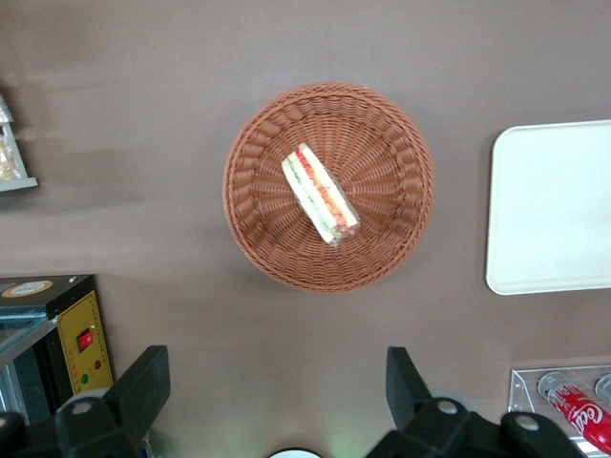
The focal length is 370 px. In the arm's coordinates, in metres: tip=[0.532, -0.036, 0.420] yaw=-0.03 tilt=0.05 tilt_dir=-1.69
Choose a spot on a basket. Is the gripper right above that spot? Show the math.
Basket: at (359, 134)
Where the gripper would land: (299, 210)
Offset right in the image ≈ 0.088 m
Offset up in the image ≈ 0.112 m
Image right, in the arm's axes = (cos(yaw), sin(yaw)) = (cos(-0.03), sin(-0.03)) = (1.000, -0.030)
Image up, in the arm's axes = (-sin(yaw), cos(yaw)) = (0.030, 1.000)
Move = offset right × image right + offset up × image up = 0.088 × (1.000, -0.030) + 0.112 × (0.030, 1.000) = (0.091, 0.109) m
Target = tip + move = (0.532, -0.036) + (0.091, 0.109) = (0.623, 0.073) m
Length of the move = √(0.091² + 0.109²) = 0.142 m
Lined up (within 0.02 m)? 0.142 ≥ 0.02, so no
